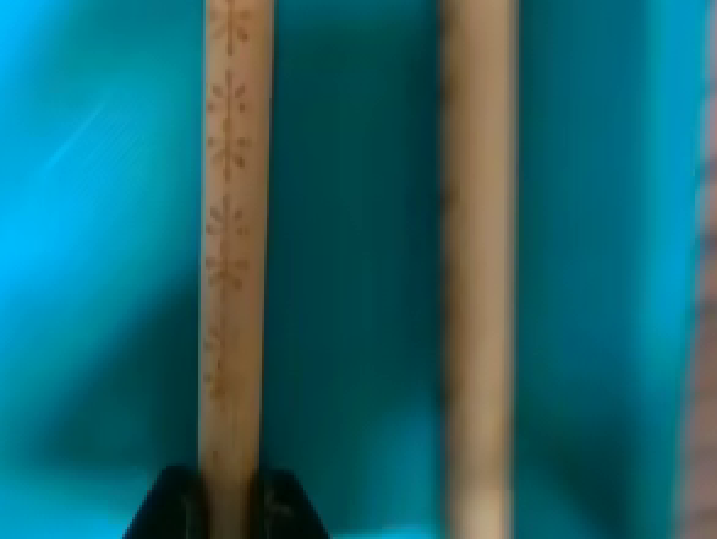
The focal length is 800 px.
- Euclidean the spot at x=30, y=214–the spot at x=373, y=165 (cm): 4.1
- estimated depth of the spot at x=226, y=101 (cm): 8.6
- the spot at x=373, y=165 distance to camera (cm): 9.2
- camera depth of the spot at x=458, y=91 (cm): 8.9
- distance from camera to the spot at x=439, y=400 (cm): 10.0
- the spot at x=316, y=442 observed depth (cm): 10.1
